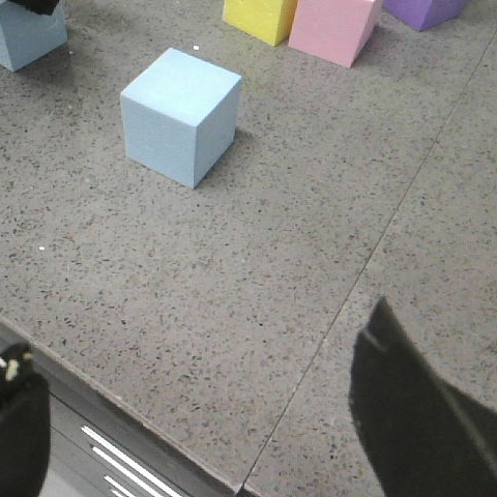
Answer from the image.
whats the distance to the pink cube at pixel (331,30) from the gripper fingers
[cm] The gap is 39.7 centimetres.
